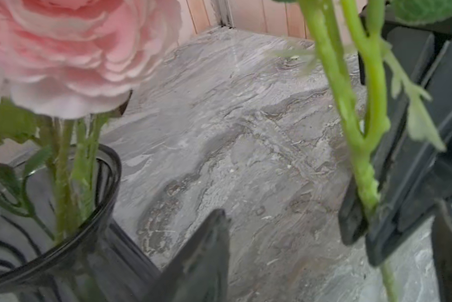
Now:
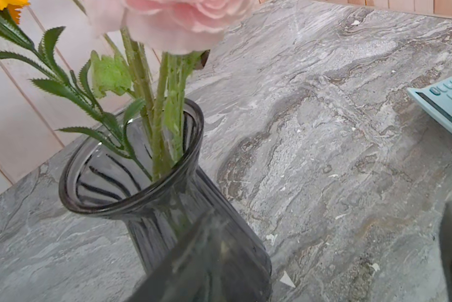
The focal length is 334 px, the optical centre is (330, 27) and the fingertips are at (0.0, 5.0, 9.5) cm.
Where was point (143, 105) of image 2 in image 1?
[49, 155]
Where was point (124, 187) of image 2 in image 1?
[19, 252]
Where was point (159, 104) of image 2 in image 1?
[67, 154]
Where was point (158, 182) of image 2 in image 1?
[62, 243]
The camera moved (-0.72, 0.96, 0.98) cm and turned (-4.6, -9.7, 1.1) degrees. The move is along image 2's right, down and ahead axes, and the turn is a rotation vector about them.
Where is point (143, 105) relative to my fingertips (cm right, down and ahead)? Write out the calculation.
Match in image 1: (49, 155)
Lens distortion: small, but non-square pixels can throw off triangulation
Depth by eye ≈ 24.6 cm
Right of the camera ≈ -13.7 cm
Down from the camera ≈ 5.3 cm
Offset = (right, down, depth) − fingertips = (-13.7, 5.3, 24.6) − (0.0, 5.0, 9.5) = (-13.7, 0.3, 15.1) cm
Between the fingers? no
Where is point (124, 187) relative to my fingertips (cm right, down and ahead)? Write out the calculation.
Match in image 1: (19, 252)
Lens distortion: small
With the camera's turn undone = (19, 252) rotated by (4.6, 9.7, -1.1) degrees = (125, 195)
Shift in y = 195 − 187 = 8 px, too small to triangulate
Depth by eye ≈ 24.4 cm
Right of the camera ≈ -15.0 cm
Down from the camera ≈ 10.9 cm
Offset = (right, down, depth) − fingertips = (-15.0, 10.9, 24.4) − (0.0, 5.0, 9.5) = (-15.0, 5.9, 14.9) cm
Between the fingers? no
